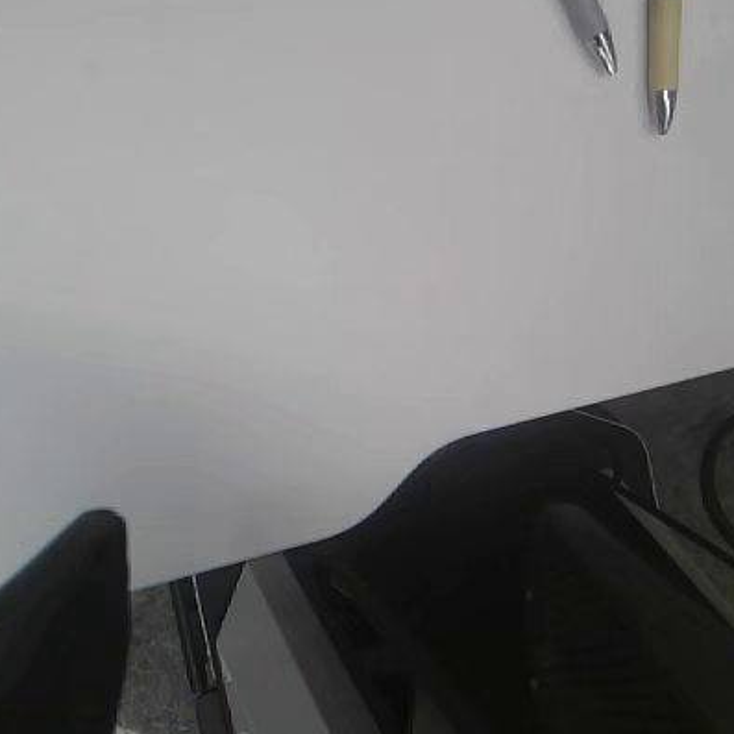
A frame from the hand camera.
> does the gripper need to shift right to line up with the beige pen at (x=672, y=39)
Yes.
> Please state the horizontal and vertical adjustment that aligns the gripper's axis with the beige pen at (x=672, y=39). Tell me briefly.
You'd move 13.5 centimetres right and 5.2 centimetres up.
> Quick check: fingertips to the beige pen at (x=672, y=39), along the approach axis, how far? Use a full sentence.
Along where the gripper points, the separation between its tips and the beige pen at (x=672, y=39) is 27.1 centimetres.
